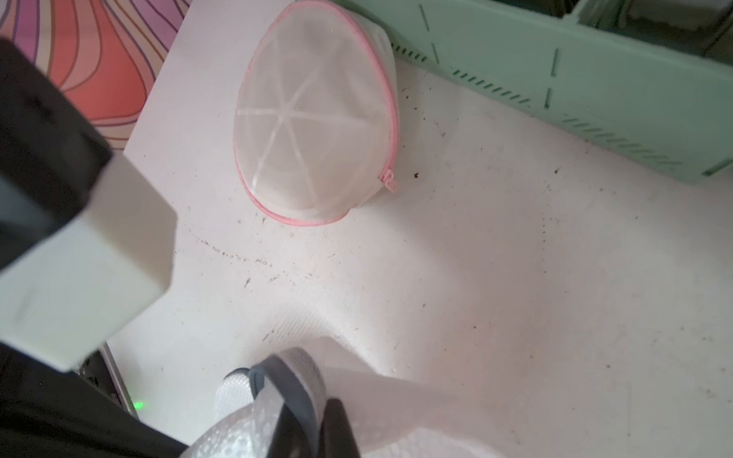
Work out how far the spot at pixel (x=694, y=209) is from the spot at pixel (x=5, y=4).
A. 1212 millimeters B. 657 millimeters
B.
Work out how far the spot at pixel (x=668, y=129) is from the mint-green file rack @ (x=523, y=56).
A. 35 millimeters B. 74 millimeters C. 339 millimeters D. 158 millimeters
B.
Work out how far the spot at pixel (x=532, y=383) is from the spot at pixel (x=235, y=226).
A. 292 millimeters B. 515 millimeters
A.
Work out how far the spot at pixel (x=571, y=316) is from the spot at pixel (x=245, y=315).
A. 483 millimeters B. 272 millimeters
B.
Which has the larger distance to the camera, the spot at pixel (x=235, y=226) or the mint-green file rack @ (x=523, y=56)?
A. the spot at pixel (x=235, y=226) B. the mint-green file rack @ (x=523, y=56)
A.
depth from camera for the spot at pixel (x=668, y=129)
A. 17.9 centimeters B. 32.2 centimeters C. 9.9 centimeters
A.
